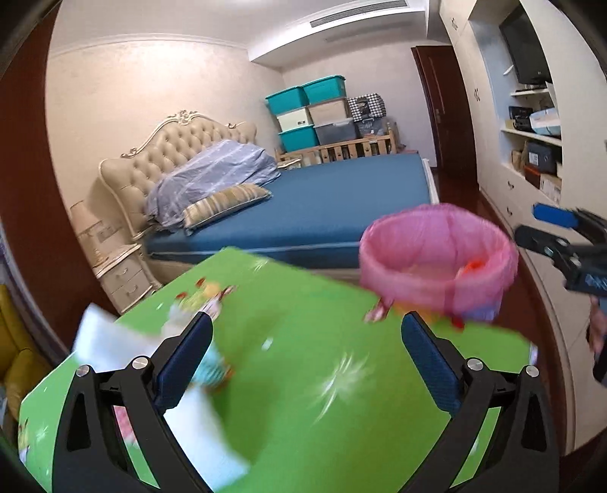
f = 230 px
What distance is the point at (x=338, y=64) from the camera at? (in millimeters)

2981

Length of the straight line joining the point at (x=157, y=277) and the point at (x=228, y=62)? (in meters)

2.952

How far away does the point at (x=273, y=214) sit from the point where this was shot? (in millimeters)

1103

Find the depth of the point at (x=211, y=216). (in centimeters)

125.0

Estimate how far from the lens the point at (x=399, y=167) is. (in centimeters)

140.8

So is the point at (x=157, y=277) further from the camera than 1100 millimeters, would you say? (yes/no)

Yes

